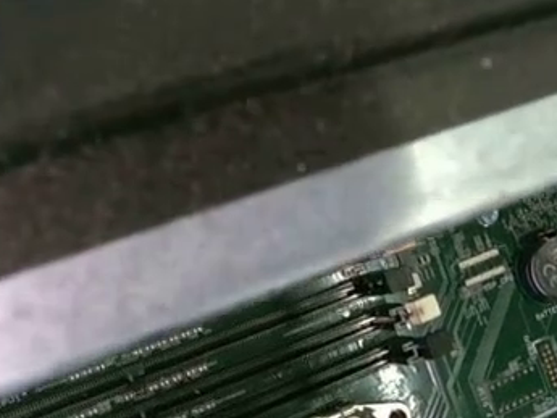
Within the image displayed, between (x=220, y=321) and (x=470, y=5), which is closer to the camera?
(x=470, y=5)

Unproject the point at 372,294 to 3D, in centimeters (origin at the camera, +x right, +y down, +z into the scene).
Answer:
(2.7, 2.5, 18.6)

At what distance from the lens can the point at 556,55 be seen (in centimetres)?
3.9

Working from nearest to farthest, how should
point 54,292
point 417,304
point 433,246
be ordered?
point 54,292
point 417,304
point 433,246

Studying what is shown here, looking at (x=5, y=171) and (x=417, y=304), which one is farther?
(x=417, y=304)

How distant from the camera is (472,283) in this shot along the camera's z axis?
0.656ft

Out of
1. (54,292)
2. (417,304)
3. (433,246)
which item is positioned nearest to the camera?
(54,292)

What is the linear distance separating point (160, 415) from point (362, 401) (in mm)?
57

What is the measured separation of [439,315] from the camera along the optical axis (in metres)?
0.20

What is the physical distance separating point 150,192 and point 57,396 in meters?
0.15

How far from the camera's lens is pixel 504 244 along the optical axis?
0.20 meters

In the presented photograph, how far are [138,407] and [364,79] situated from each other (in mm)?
153

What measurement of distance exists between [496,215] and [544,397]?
59 millimetres

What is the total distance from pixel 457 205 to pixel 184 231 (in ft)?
0.05

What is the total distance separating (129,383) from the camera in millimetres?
171

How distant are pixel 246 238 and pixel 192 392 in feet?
0.49

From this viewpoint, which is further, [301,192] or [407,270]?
[407,270]

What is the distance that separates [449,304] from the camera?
7.76 inches

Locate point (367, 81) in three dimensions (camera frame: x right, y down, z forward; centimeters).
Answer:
(0.5, -0.7, 3.5)

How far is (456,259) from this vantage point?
200 millimetres

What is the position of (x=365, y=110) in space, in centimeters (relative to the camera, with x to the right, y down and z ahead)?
(0.5, -0.5, 3.5)

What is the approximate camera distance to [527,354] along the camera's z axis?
7.90 inches

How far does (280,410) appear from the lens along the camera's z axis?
17.8cm
